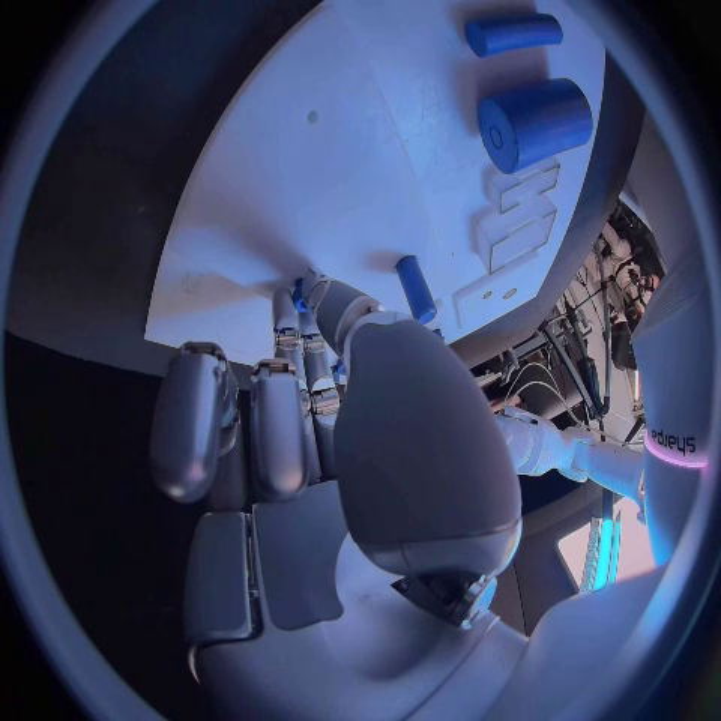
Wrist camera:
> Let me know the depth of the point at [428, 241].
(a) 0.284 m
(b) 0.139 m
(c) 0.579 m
b
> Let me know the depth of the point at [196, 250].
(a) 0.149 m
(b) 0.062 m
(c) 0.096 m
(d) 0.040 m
c
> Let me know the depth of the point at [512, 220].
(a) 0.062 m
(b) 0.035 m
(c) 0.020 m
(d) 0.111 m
d
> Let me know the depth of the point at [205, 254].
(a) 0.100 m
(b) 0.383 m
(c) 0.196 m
a
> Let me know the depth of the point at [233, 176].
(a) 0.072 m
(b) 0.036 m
a
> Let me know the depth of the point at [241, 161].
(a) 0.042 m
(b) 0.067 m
b
